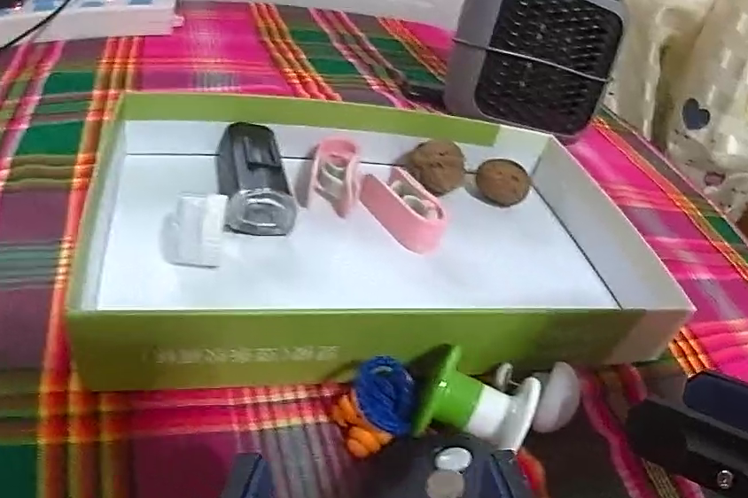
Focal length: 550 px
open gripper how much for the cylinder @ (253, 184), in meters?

The cylinder @ (253, 184): about 0.029 m.

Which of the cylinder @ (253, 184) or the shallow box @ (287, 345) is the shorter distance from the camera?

The shallow box is nearer.

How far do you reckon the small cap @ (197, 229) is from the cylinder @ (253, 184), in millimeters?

Looks like 39 mm.

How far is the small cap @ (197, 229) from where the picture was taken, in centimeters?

Estimated at 18.4 cm.

